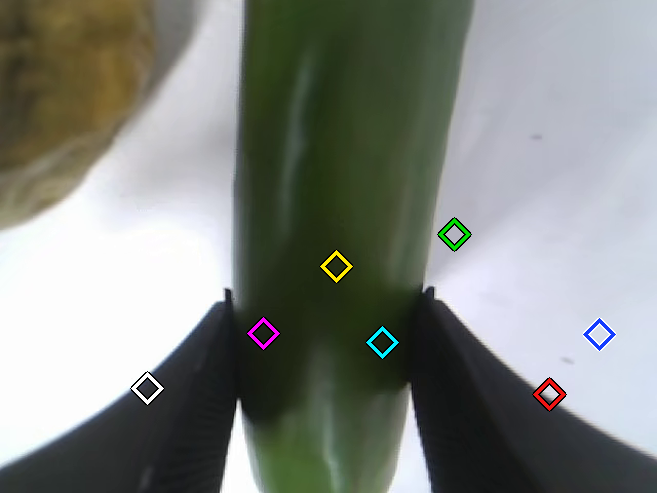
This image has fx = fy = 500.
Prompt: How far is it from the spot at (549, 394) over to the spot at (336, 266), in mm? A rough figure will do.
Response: About 111 mm apart.

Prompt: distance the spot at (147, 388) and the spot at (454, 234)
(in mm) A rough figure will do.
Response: roughly 96 mm

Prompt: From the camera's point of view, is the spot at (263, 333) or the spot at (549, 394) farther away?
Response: The spot at (549, 394) is further.

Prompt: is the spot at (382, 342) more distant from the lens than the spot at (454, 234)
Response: No

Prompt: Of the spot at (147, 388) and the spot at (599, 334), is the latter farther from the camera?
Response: Yes

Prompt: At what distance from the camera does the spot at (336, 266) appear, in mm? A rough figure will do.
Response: Close to 98 mm.

